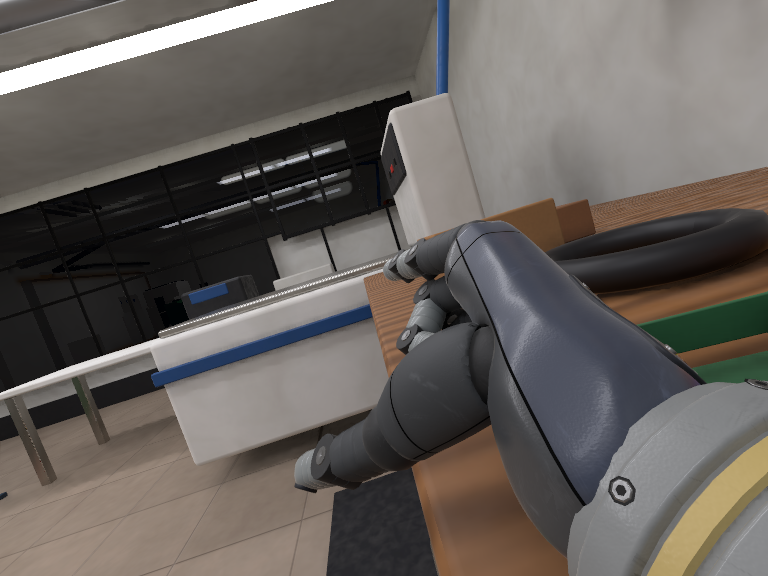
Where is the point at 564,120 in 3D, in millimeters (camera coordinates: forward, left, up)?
(2762, -1356, 1258)

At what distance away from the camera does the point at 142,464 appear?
116.39 inches

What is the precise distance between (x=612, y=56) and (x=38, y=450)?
522.2cm

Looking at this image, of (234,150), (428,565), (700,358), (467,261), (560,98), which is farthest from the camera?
(234,150)

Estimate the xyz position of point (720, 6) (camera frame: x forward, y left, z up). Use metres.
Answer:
(1.562, -1.430, 1.196)

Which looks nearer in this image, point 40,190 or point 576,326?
point 576,326

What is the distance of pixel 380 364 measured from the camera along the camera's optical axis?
2.208m

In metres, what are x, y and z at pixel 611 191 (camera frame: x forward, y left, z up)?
(2.519, -1.559, 0.661)

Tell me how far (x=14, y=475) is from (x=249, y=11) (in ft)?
16.817

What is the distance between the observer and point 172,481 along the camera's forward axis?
248.4cm

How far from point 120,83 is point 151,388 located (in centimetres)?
435.1

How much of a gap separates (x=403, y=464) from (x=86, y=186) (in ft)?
24.696

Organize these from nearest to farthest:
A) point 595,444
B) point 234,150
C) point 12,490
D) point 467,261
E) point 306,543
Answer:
1. point 595,444
2. point 467,261
3. point 306,543
4. point 12,490
5. point 234,150

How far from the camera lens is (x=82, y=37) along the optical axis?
3.207 metres

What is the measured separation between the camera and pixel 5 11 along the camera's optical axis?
232.7 cm

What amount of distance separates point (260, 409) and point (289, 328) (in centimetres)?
51.6

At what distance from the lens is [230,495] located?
81.83 inches

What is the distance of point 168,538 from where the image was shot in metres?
1.859

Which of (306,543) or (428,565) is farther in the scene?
(306,543)

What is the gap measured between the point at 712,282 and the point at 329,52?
5273 millimetres

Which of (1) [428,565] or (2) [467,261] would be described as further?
(1) [428,565]

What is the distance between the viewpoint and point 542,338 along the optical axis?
0.081 metres

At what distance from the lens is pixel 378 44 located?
15.661 ft
